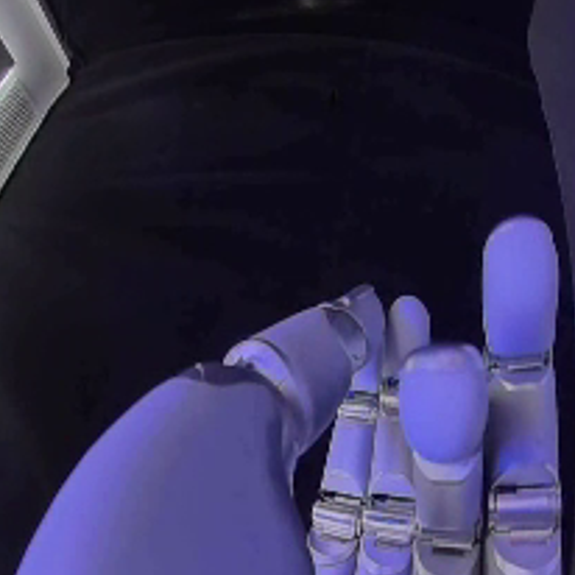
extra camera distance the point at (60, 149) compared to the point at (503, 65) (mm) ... 294
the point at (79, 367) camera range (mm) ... 752
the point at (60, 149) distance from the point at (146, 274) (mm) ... 705
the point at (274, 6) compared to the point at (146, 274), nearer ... point at (146, 274)
